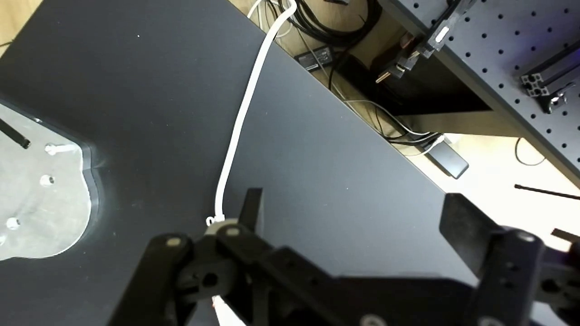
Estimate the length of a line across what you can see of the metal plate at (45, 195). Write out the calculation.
Physical size: about 16.3 cm
Opposite edges: (45, 127), (45, 257)
Size in the image = 257 - 127 = 130 px
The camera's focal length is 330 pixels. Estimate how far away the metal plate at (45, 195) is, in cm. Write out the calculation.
Depth = focal length * physical size / size in the image = 330 * 16.3 / 130 = 41.4 cm
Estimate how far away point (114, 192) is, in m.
0.434
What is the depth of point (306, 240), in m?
0.451
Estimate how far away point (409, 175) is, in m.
0.444
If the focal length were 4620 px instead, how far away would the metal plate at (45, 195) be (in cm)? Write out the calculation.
Depth = focal length * physical size / size in the image = 4620 * 16.3 / 130 = 579.3 cm
